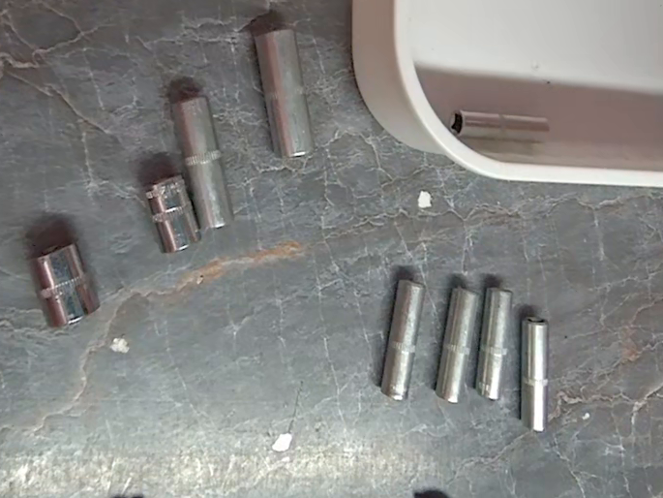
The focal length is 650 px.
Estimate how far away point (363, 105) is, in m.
0.285
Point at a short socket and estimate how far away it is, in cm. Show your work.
Pixel: (65, 288)
Opposite edges: (50, 250), (76, 321)
Span in pixels = sqrt((76 - 50)^2 + (321 - 250)^2) = 76 px
True span ≈ 2.5 cm
Depth = focal length * true span / span in pixels = 650 * 2.5 / 76 = 21.4 cm
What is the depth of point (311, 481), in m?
0.279
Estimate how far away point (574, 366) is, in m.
0.322
